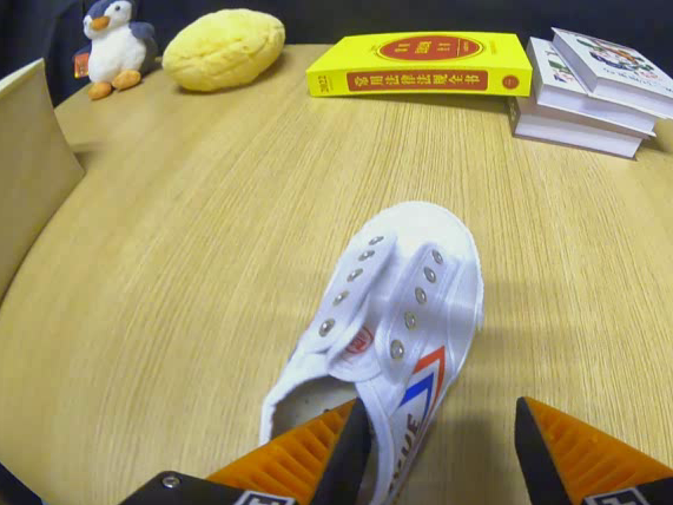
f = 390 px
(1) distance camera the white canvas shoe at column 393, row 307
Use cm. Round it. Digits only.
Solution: 16
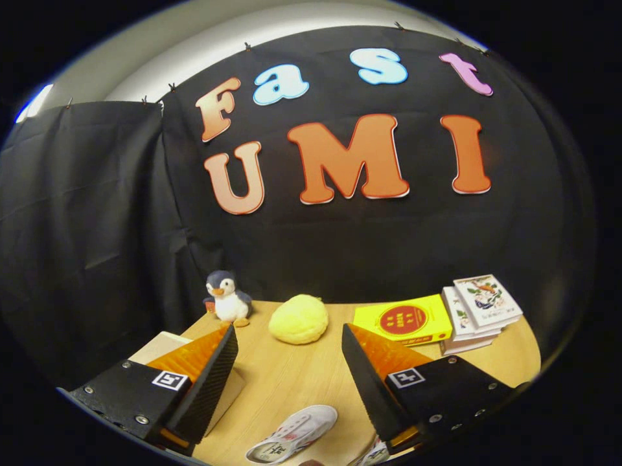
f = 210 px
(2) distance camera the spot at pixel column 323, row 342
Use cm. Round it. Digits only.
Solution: 49
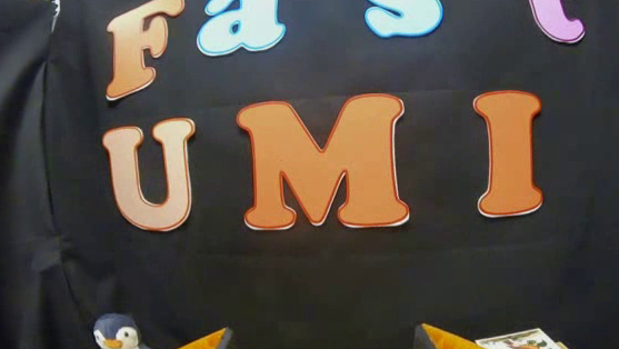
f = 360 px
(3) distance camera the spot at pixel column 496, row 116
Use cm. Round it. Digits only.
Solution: 70
